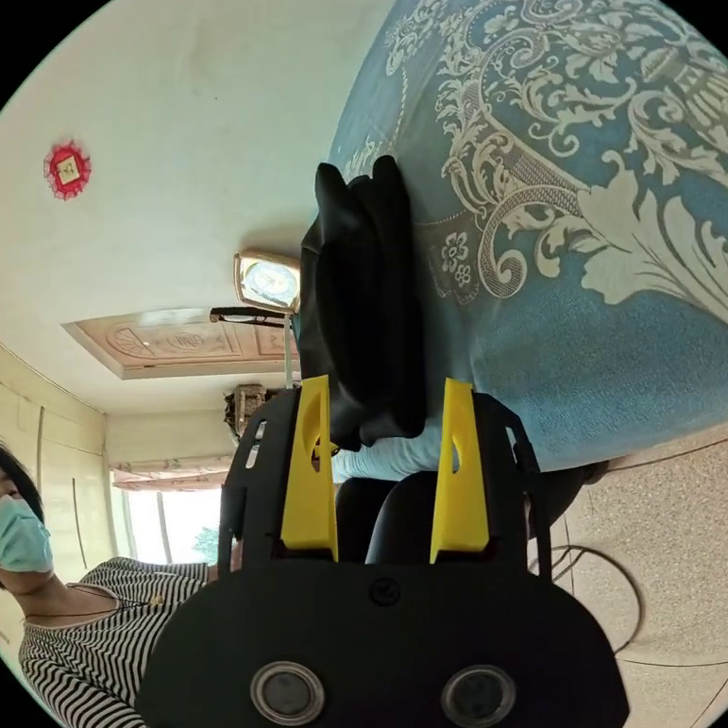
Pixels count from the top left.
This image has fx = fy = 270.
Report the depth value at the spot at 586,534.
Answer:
Approx. 18.1 in
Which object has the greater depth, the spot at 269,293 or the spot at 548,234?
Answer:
The spot at 269,293
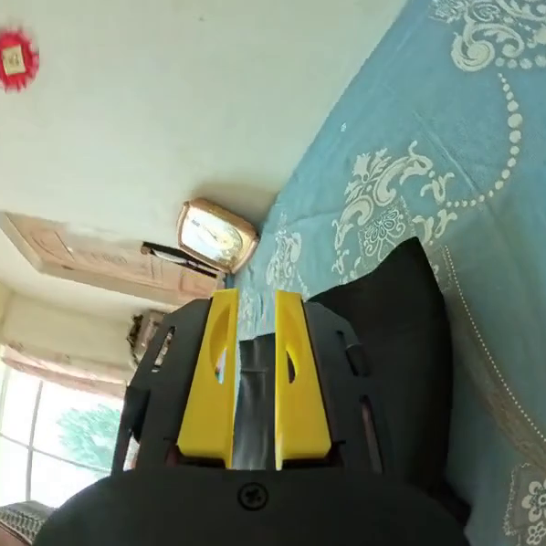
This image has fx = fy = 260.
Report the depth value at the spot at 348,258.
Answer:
Approx. 18.7 in
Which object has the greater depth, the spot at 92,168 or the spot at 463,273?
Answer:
The spot at 92,168
